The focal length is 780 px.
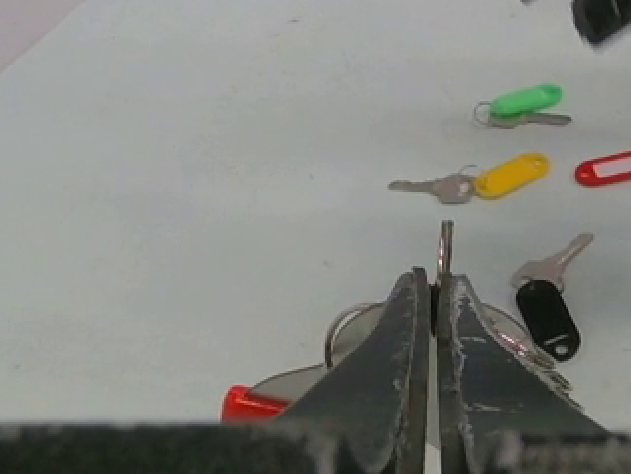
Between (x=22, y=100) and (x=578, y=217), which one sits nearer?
(x=578, y=217)

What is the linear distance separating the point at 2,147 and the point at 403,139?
1.007 feet

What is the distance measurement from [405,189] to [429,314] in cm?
35.3

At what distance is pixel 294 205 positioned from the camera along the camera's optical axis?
0.48 m

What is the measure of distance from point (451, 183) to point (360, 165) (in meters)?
0.07

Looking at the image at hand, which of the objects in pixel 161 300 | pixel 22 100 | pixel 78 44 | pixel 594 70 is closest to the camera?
pixel 161 300

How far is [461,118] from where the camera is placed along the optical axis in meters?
0.50

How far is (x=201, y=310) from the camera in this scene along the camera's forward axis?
0.44 m

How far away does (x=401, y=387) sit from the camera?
9.0 cm

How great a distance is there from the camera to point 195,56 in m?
0.64

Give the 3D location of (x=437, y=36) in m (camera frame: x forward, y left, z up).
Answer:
(0.575, -0.092, 0.152)

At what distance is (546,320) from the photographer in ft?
1.21

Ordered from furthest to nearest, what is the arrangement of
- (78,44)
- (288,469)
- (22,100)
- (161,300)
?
(78,44) > (22,100) > (161,300) > (288,469)

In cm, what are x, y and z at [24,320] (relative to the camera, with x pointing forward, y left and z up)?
(47.5, 16.3, -4.7)

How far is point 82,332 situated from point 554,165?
0.936 feet

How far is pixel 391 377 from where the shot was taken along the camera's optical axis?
9.3cm

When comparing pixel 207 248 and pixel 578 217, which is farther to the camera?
pixel 207 248

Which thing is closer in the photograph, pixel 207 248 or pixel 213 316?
pixel 213 316

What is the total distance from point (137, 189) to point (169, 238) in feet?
0.20

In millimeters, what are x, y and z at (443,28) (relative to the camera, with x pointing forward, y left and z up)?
(582, -98, 160)

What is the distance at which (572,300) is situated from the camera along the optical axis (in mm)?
378

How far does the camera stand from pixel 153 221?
509 millimetres
